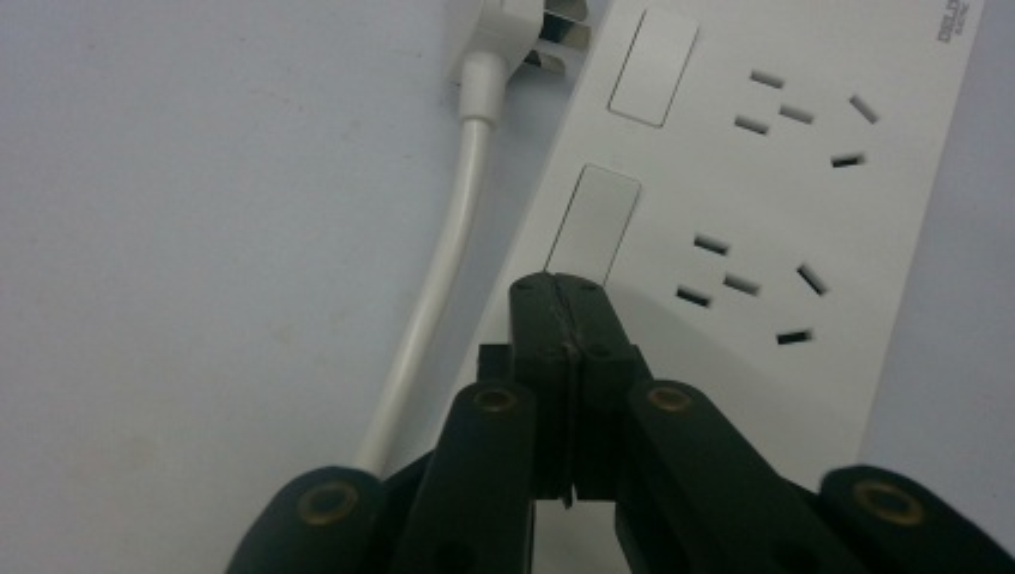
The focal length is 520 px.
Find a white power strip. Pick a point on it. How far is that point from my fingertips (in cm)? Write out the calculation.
Where the fingertips would meet: pixel (547, 316), depth ≈ 11.2 cm
White power strip: pixel (731, 197), depth ≈ 11.9 cm
Ahead = object depth - fingertip depth = 11.9 - 11.2 = 0.7 cm
Right of the fingertips ≈ 4.3 cm
Down from the fingertips ≈ -2.7 cm
Total distance = √(ahead² + right² + down²) = √(0.7² + 4.3² + (-2.7)²) = 5.1 cm
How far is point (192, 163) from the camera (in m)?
0.153
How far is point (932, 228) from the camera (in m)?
0.141
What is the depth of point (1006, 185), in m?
0.142
